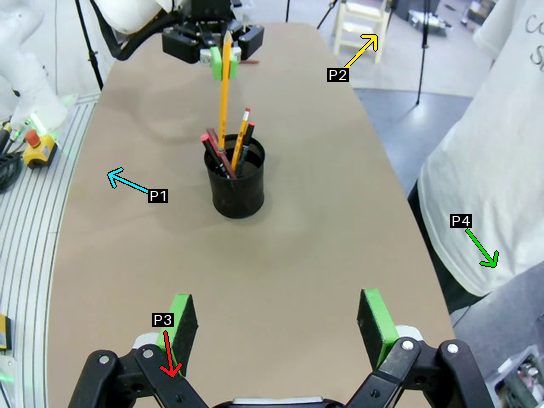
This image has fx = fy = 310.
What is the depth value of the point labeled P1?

Around 0.508 m.

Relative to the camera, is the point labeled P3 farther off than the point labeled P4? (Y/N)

N

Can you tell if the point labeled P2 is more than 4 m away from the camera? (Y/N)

N

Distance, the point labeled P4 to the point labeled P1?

Somewhere around 0.736 m.

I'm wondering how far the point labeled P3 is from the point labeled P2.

Around 2.990 m, point to point.

